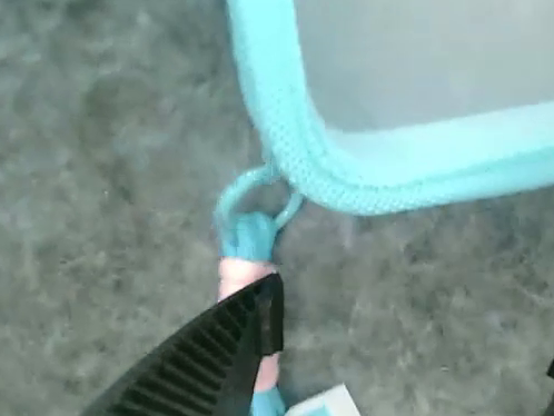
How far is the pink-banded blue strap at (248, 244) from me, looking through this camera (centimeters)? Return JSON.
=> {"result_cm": 12.5}
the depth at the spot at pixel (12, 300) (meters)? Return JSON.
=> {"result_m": 0.135}
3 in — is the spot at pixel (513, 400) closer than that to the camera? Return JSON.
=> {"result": false}
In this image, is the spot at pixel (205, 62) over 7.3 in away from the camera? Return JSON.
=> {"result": false}
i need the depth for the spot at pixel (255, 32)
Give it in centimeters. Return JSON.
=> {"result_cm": 10.6}
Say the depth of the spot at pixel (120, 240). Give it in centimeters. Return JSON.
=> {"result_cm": 12.9}
